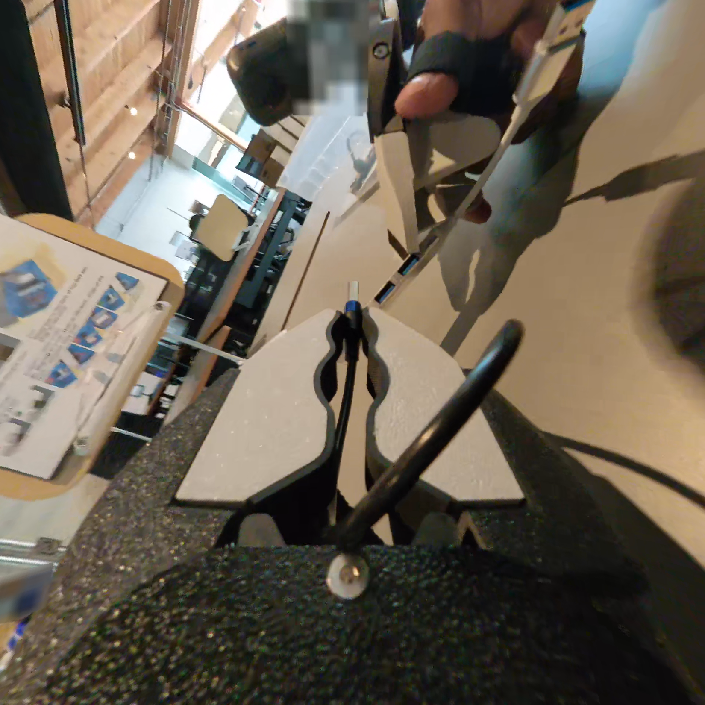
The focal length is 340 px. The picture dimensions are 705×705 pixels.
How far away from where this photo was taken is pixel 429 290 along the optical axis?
238 millimetres

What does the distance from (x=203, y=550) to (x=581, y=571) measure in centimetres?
5.9

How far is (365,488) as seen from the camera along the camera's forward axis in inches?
8.09

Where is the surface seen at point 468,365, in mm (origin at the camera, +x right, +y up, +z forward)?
(60, -6, 179)

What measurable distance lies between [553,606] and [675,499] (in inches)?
3.09

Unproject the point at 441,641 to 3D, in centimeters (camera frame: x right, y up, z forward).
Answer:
(1.1, -3.6, 4.4)

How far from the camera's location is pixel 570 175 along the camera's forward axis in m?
0.175

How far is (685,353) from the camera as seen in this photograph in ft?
0.348

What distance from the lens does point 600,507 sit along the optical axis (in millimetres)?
108

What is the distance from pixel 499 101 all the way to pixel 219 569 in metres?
0.213

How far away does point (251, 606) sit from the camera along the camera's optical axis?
47 millimetres

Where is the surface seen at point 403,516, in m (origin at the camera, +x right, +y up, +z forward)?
(0.011, -0.034, 0.074)

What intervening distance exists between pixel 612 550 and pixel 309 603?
0.159 ft

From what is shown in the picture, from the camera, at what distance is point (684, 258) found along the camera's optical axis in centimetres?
11.7

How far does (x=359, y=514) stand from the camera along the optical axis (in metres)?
0.065

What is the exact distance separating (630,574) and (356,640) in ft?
0.142

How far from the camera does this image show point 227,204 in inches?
76.31

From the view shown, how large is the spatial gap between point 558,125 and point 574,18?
11.1cm
